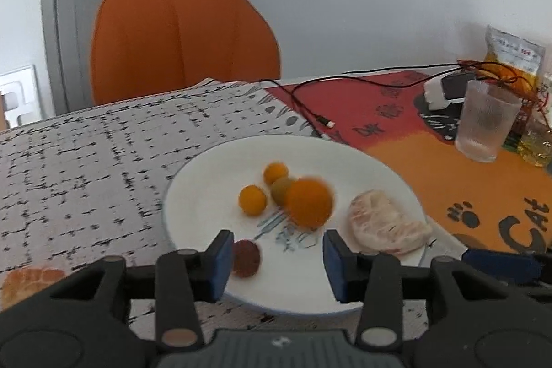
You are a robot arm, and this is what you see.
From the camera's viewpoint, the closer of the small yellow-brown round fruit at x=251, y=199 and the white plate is the white plate.
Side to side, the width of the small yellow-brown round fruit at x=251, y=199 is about 2.4 cm.
